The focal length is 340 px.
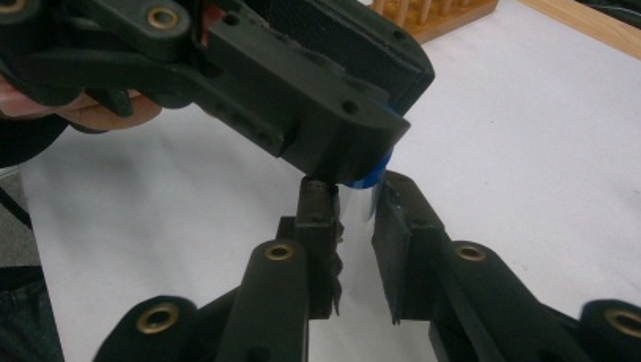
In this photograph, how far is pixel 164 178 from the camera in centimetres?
24.5

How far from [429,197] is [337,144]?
0.172m

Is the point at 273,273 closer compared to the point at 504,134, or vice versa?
the point at 273,273

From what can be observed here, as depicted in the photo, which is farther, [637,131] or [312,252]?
[637,131]

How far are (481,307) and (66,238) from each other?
25.1cm

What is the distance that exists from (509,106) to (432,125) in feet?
0.239

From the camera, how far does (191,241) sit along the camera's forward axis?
218 millimetres

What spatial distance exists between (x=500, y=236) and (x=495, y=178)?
0.047 metres

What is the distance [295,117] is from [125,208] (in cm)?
20.0

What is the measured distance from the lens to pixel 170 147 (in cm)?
26.2

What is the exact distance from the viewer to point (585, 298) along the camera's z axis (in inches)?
7.76

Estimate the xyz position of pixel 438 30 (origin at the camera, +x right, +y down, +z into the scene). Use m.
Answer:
(0.116, -0.148, 0.335)

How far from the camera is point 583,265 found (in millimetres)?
208

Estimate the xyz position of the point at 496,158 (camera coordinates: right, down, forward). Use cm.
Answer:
(13.2, -1.7, 25.5)

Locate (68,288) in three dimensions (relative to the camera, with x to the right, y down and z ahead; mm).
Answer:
(-149, 64, 200)

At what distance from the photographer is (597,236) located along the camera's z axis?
0.219 metres

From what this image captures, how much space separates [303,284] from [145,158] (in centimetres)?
23.5

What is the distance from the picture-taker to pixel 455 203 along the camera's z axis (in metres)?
0.233

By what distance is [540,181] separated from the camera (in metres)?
0.243

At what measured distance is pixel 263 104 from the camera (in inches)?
3.23

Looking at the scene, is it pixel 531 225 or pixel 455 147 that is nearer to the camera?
pixel 531 225

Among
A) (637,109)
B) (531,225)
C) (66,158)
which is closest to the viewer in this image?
(531,225)

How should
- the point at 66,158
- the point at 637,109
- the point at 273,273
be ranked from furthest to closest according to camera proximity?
1. the point at 637,109
2. the point at 66,158
3. the point at 273,273
